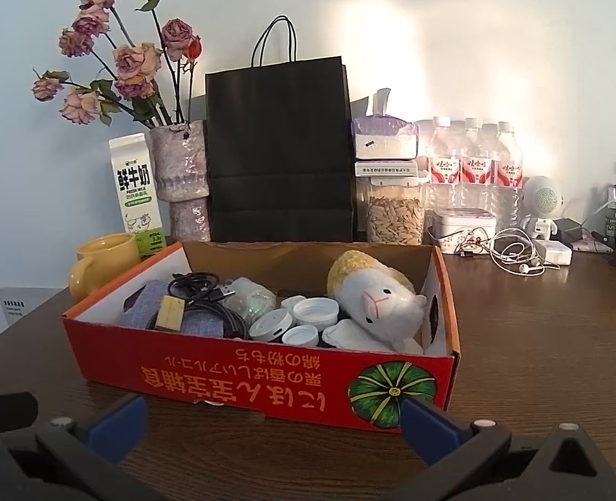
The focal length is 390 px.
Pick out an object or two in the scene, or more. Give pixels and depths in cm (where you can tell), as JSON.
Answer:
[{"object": "yellow mug", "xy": [101, 264], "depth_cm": 48.6}, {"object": "red cardboard box", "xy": [222, 374], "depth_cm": 26.5}, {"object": "small wooden block", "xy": [170, 319], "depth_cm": 31.8}, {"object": "plush sheep", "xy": [379, 303], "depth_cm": 30.0}, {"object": "black cable", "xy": [201, 290]}]

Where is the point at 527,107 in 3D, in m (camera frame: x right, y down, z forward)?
(0.424, -0.288, 0.633)

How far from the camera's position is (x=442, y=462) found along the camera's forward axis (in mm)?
67

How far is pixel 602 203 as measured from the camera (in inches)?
25.43

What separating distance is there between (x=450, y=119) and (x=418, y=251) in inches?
14.00

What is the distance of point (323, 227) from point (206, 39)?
460 millimetres

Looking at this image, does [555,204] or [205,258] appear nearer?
[205,258]

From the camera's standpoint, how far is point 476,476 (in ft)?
0.21

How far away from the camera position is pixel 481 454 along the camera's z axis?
6.9 centimetres

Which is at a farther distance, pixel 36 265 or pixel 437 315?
pixel 36 265

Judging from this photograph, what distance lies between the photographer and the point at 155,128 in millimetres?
661

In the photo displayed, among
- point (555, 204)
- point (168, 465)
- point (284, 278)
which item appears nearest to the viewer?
point (168, 465)

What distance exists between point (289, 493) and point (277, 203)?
0.52m

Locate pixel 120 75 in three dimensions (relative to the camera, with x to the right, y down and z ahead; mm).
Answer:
(-300, -302, 549)

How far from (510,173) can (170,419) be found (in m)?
0.66

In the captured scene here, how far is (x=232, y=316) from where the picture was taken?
340 millimetres

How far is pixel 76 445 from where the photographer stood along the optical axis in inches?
2.53

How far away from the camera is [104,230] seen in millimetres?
894
